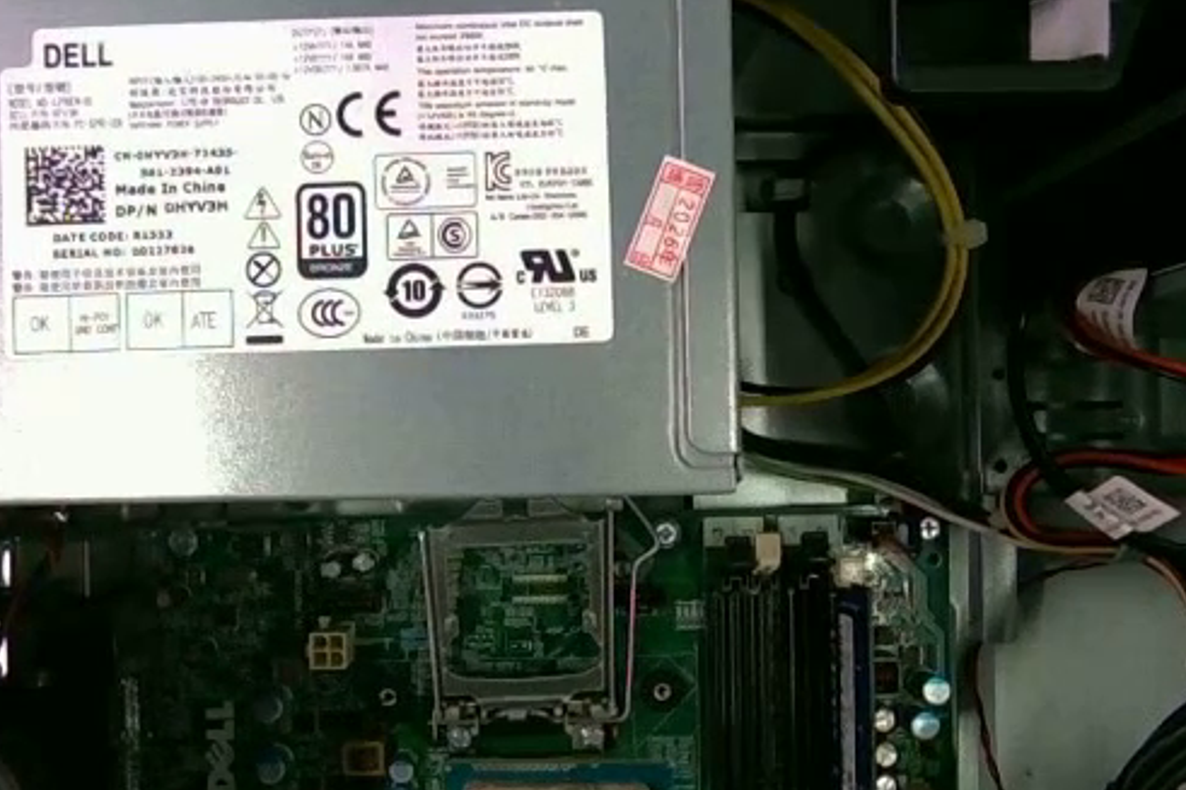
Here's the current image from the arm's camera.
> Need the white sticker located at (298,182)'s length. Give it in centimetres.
Probably 7.7 centimeters.
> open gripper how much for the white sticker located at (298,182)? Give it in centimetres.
4.2 centimeters or so.
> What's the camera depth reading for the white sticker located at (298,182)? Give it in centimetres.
Roughly 12.1 centimeters.
